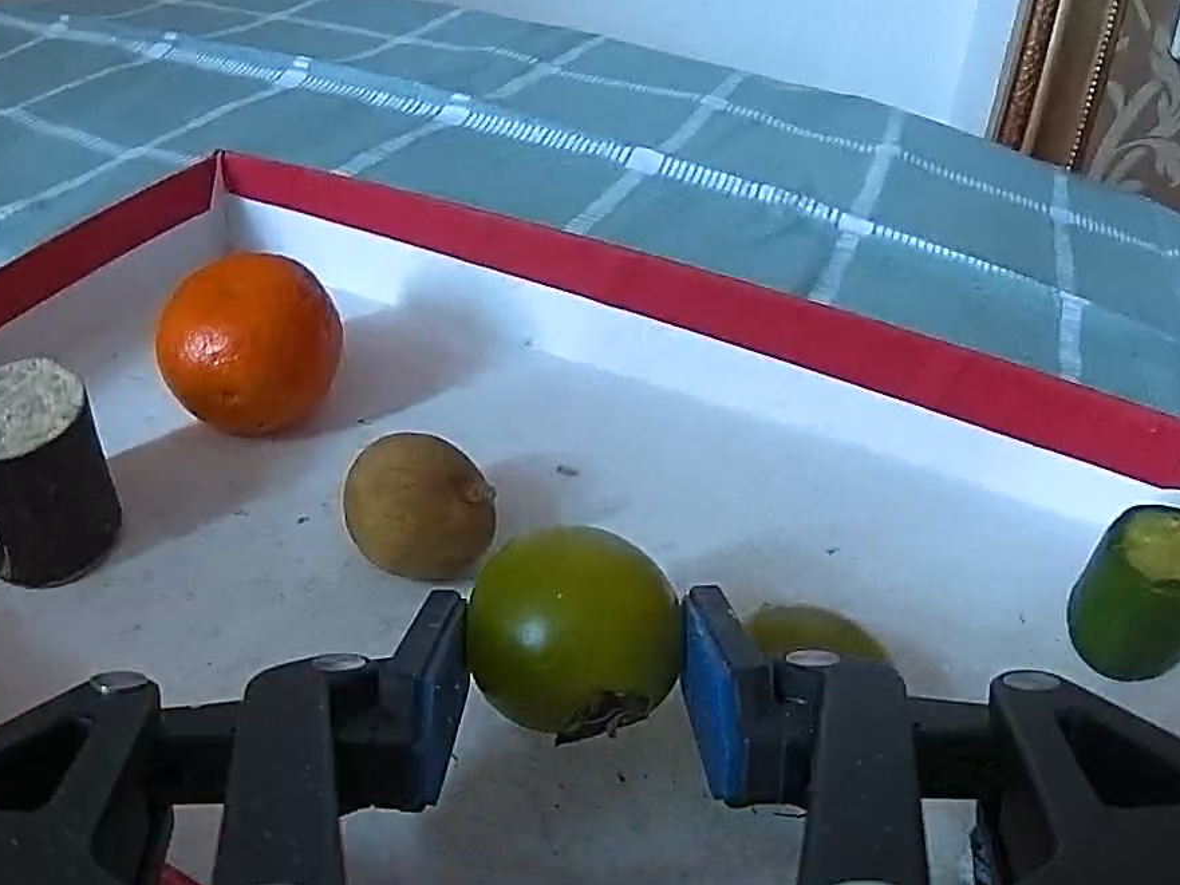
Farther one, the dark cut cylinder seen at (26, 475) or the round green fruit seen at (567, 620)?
the dark cut cylinder
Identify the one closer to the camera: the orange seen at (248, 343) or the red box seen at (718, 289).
the orange
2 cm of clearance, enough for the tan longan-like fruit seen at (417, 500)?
no
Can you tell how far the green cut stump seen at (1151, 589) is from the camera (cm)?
17.9 cm
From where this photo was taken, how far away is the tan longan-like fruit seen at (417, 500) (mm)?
190 mm
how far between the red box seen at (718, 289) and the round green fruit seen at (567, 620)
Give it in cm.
14.7 cm
